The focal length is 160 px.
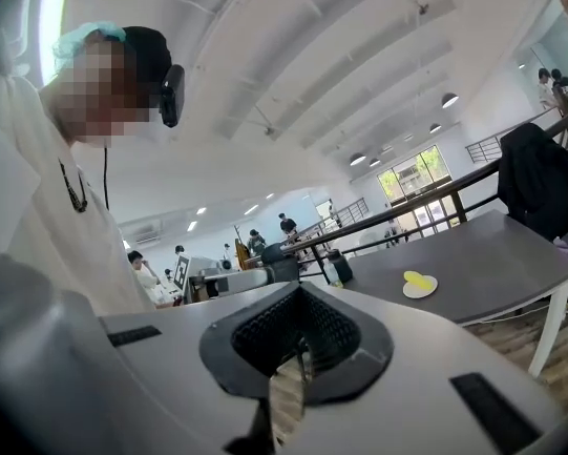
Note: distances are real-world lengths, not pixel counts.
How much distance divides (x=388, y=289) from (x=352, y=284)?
23.5 cm

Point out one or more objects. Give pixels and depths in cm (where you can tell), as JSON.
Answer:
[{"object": "small white plate", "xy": [420, 290], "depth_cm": 47.0}, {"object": "dark table", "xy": [489, 259]}]

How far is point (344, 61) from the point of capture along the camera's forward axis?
1.70 meters

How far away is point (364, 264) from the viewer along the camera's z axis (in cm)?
94.9

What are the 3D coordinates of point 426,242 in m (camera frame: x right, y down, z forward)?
(0.832, 0.112, 0.728)

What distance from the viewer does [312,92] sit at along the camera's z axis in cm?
226.2

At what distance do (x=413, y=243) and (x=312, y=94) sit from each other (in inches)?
116.56

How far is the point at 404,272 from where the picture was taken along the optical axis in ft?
1.99

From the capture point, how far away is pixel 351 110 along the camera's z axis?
111.64 inches

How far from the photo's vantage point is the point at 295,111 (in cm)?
258.1

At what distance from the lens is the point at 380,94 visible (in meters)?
2.42

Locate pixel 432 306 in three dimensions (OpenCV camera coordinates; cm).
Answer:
(47.4, 28.0, 37.5)

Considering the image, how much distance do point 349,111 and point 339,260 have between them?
11.854 ft

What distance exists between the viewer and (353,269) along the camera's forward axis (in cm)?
97.4
